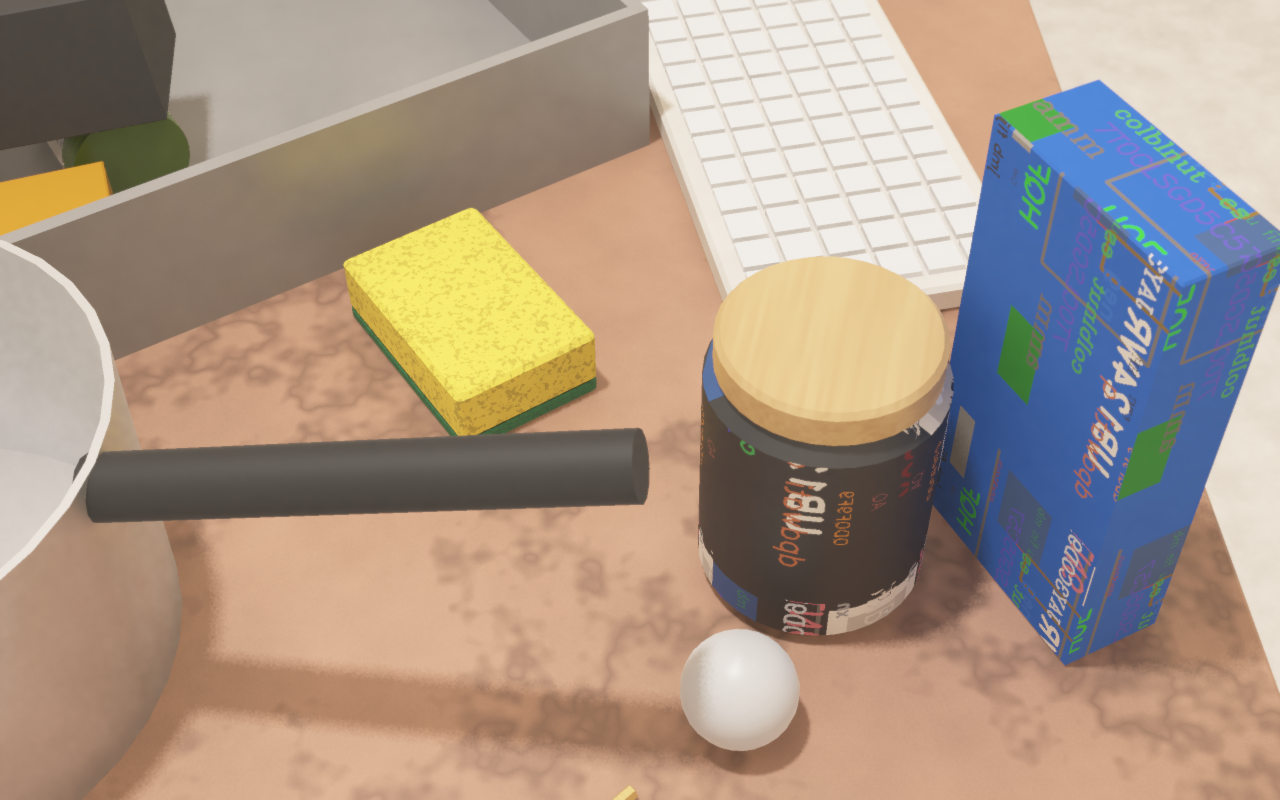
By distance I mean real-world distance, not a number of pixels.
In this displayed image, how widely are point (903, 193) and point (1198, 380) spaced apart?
26.4cm

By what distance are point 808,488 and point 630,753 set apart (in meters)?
0.112

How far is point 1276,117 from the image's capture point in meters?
1.987

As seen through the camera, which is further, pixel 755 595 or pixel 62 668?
pixel 755 595

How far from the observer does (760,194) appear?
28.67 inches

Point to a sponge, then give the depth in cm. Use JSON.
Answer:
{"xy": [471, 326], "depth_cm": 65.1}

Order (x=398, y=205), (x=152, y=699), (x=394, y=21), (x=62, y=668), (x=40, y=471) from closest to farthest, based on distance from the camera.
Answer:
(x=62, y=668), (x=152, y=699), (x=40, y=471), (x=398, y=205), (x=394, y=21)

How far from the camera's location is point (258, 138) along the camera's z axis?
2.568 ft

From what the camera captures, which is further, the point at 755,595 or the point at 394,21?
the point at 394,21

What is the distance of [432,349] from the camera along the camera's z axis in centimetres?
64.3

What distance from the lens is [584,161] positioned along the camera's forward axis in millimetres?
764

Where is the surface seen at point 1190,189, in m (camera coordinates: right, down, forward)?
(0.158, -0.061, 0.472)

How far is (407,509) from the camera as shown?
1.550 ft

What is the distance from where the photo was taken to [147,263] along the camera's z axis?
0.663m

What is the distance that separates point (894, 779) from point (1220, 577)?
153mm

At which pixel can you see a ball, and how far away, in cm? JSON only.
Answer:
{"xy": [739, 690], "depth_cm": 52.7}

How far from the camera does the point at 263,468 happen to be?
1.565ft

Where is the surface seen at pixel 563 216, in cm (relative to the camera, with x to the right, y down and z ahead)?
(-3.5, -8.3, 74.6)

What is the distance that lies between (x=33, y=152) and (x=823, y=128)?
373mm
